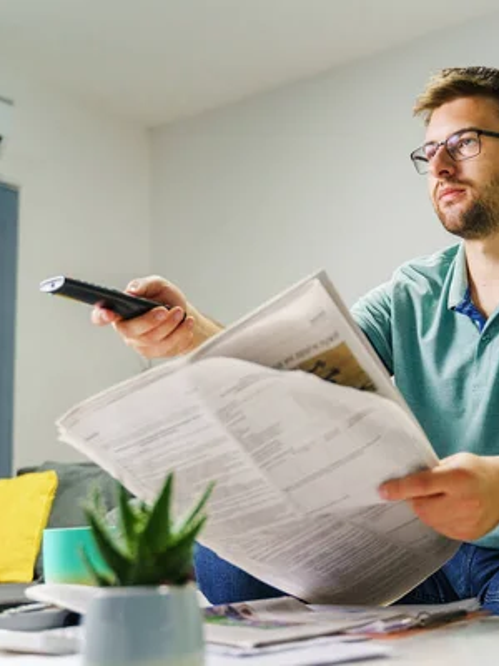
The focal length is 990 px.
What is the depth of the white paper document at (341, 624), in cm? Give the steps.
Opposite edges: (204, 634), (477, 601)
Actual size ≈ 24.3 cm
Size in pixels = √((477 - 204)² + (634 - 601)²) = 275 px
Depth = focal length · actual size / size in pixels = 990 · 24.3 / 275 = 87.5 cm
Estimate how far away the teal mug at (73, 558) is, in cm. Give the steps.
Opposite edges: (41, 565), (107, 565)
Actual size ≈ 7.0 cm
Size in pixels = 107 - 41 = 66 px
Depth = focal length · actual size / size in pixels = 990 · 7.0 / 66 = 105.0 cm
